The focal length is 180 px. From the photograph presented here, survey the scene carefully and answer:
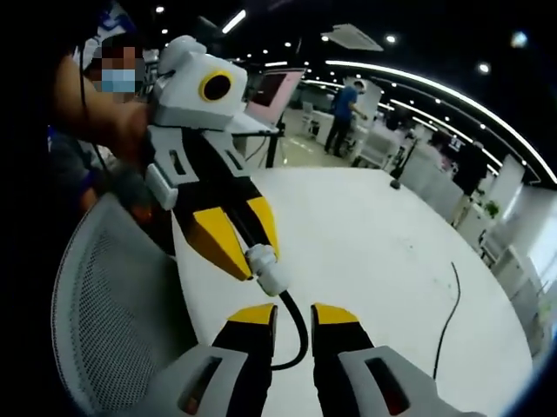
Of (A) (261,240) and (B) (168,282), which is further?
(B) (168,282)

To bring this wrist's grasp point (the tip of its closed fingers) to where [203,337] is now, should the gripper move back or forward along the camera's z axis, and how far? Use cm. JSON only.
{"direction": "forward", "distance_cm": 7.2}

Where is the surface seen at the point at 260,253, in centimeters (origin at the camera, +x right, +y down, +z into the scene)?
(-1.6, 2.3, 10.8)

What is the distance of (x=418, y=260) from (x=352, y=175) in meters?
0.51

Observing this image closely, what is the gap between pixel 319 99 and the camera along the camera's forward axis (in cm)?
479.7

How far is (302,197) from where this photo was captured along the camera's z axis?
550 millimetres

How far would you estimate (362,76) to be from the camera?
3.91 m

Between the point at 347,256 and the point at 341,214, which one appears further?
the point at 341,214

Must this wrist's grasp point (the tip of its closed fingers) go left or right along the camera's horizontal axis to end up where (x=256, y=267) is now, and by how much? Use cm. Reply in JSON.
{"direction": "left", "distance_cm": 2.2}

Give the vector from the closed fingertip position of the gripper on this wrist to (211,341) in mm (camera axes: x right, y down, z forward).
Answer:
(-110, 115, 70)

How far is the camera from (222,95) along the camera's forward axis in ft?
0.37

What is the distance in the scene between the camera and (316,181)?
0.67m

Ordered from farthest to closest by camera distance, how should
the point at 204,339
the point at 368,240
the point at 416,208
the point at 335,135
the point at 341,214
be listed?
the point at 335,135 → the point at 416,208 → the point at 341,214 → the point at 368,240 → the point at 204,339

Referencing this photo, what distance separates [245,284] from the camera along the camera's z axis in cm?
28.9

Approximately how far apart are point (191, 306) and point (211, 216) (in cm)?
21.6

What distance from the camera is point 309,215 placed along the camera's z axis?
0.49m

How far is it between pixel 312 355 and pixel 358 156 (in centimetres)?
287.0

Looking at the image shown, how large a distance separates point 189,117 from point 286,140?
379.3 cm

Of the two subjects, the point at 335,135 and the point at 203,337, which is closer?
the point at 203,337

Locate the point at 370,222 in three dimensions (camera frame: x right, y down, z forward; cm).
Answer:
(25.9, 2.3, 53.2)

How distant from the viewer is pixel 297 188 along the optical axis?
23.38 inches

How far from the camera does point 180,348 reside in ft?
0.58

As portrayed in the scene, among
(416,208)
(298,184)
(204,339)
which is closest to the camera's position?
(204,339)

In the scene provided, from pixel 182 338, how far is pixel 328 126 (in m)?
4.16

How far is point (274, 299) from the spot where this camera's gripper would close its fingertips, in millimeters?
174

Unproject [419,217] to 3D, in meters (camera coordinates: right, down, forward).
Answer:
(0.604, 0.010, 0.679)

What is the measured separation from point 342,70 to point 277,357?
247.07 inches
